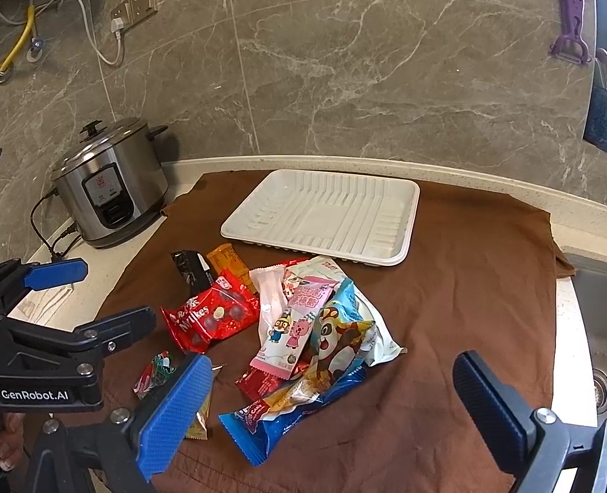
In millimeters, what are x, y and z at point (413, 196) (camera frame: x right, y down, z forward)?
(171, -80, 432)

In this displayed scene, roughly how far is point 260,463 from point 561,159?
0.598 metres

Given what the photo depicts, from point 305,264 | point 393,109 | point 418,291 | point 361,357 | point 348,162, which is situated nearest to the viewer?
point 361,357

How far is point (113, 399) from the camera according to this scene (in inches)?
10.07

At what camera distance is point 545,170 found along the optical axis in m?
0.360

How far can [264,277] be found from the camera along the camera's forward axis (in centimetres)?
34.5

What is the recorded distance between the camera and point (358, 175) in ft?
1.604

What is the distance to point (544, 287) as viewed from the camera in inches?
11.02

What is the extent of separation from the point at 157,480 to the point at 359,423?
0.207m

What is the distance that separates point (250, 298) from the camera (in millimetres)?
341

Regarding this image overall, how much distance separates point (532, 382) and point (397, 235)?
10.61 inches

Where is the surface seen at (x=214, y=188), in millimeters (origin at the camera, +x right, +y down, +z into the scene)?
(-183, -120, 575)

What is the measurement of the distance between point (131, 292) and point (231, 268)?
17.1cm

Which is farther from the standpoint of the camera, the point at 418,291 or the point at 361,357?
the point at 418,291

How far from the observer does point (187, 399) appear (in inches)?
3.28

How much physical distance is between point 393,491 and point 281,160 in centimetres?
54.3

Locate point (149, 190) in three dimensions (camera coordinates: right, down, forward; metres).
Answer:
(-0.324, -0.121, 0.543)

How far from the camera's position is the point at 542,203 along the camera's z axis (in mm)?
381

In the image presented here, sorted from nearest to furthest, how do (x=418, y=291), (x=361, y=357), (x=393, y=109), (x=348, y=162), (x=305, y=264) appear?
(x=361, y=357)
(x=418, y=291)
(x=305, y=264)
(x=393, y=109)
(x=348, y=162)

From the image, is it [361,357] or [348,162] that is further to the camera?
[348,162]

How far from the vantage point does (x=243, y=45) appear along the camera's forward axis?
0.431 metres

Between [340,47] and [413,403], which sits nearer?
[413,403]

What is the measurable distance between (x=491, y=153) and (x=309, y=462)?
1.641 feet
